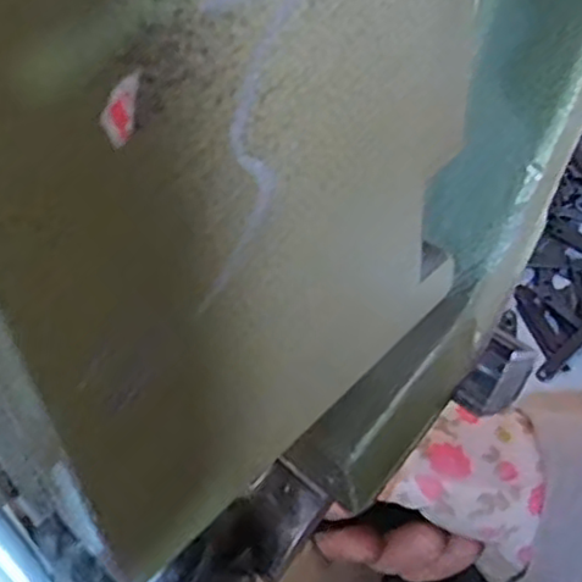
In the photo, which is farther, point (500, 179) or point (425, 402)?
point (425, 402)

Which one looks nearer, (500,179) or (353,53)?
(353,53)

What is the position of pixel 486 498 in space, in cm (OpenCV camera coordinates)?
(7.1, 7.4, 29.2)

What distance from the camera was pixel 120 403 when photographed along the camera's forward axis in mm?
104

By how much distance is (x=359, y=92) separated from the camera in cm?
11.1

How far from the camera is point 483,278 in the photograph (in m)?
0.185

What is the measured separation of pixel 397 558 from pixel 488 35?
0.734 ft

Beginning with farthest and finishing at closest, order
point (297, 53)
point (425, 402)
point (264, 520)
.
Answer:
point (264, 520) → point (425, 402) → point (297, 53)

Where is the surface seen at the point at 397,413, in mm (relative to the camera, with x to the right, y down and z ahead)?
(27, 31, 206)

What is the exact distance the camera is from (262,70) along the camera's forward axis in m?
0.093

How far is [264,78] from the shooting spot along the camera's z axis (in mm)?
94

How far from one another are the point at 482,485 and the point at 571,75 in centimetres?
17.1

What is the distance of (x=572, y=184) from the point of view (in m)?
0.539

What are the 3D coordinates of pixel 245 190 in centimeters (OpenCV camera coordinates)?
(-0.6, -1.4, 10.2)

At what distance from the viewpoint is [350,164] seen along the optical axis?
11.9cm

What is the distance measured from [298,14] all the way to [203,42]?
1.6cm

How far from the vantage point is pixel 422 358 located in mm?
198

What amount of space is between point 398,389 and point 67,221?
13.5 centimetres

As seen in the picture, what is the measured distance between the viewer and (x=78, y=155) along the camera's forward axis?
7.9cm

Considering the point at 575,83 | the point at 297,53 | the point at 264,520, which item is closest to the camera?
the point at 297,53

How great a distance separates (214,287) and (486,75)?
106mm

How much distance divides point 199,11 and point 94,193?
0.077 feet
